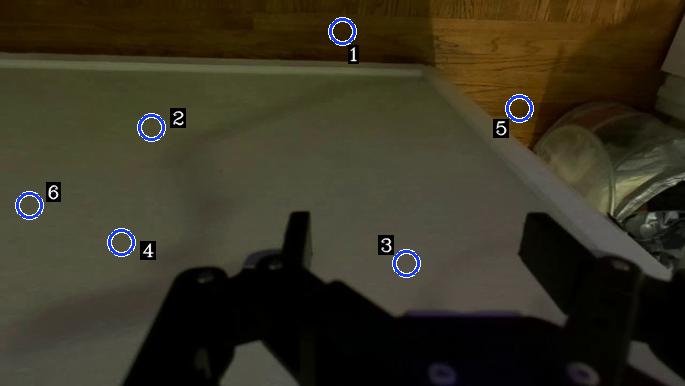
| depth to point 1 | 1229mm |
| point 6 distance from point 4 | 150mm |
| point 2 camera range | 687mm |
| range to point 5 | 1408mm |
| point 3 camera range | 401mm |
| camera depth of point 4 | 414mm |
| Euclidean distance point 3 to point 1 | 1012mm |
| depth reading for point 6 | 462mm |
